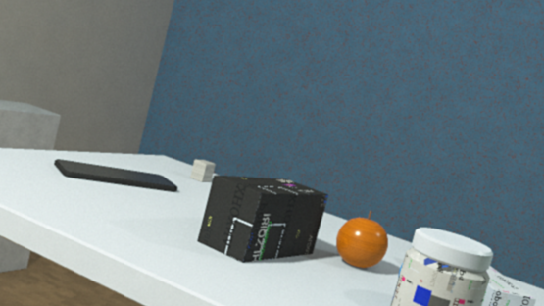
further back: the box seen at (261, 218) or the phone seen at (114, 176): phone
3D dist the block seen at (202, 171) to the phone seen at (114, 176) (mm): 189
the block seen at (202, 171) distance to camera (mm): 1020
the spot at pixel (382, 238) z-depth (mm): 717
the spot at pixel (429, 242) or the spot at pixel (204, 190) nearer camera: spot at pixel (429, 242)
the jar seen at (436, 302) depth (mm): 454
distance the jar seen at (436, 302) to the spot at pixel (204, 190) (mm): 553
